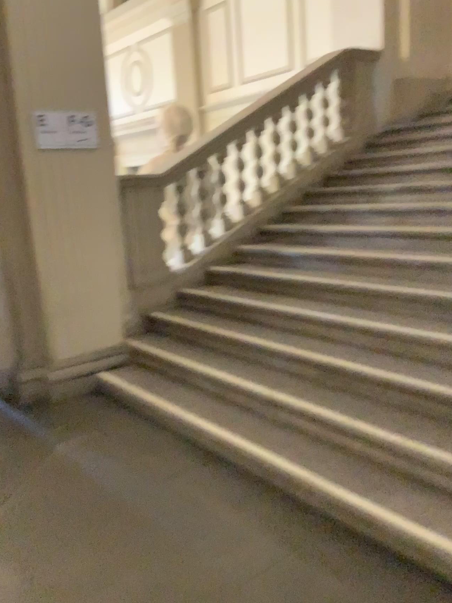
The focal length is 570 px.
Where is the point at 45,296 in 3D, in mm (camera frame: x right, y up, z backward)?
(-1255, 33, -3942)

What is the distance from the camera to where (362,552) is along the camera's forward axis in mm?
2150

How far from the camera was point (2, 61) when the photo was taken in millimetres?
3750

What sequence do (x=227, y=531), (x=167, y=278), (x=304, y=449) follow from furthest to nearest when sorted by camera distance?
(x=167, y=278)
(x=304, y=449)
(x=227, y=531)

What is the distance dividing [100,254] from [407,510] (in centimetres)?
277

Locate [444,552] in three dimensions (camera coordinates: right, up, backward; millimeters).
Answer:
(744, -857, -1927)

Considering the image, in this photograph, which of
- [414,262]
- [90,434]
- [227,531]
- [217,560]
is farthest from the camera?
[414,262]

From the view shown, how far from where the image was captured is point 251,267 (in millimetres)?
4723

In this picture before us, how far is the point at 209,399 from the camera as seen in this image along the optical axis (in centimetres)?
346

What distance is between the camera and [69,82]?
12.5 feet

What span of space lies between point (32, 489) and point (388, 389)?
184 centimetres

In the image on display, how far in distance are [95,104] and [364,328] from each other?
2392 mm

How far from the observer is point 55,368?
4.07m

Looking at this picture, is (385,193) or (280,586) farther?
(385,193)

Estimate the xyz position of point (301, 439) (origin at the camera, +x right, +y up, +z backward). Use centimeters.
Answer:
(38, -69, -284)

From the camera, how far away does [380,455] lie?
2.50 m

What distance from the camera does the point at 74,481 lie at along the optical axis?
111 inches

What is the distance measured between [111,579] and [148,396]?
4.99 feet

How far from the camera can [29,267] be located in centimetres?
393

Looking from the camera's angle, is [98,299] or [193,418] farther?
[98,299]

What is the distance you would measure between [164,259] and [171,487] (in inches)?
97.5

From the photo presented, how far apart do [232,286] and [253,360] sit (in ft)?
3.76

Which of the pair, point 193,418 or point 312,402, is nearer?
point 312,402
